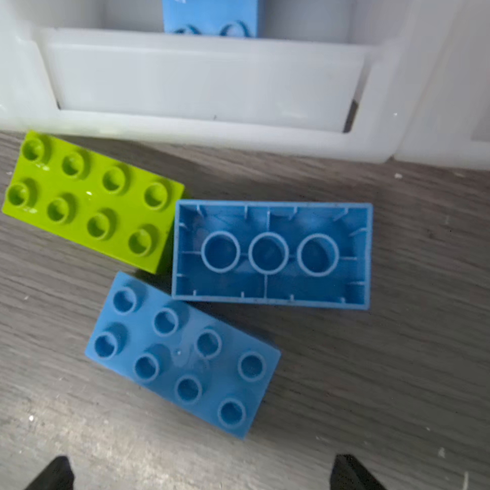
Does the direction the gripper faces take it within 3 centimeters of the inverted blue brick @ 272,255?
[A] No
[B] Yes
[A]
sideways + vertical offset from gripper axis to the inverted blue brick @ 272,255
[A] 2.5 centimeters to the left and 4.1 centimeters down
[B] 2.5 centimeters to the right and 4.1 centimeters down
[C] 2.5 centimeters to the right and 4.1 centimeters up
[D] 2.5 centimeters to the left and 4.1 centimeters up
[C]
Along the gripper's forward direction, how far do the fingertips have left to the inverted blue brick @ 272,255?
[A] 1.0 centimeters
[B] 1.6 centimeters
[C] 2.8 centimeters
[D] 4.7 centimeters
[D]
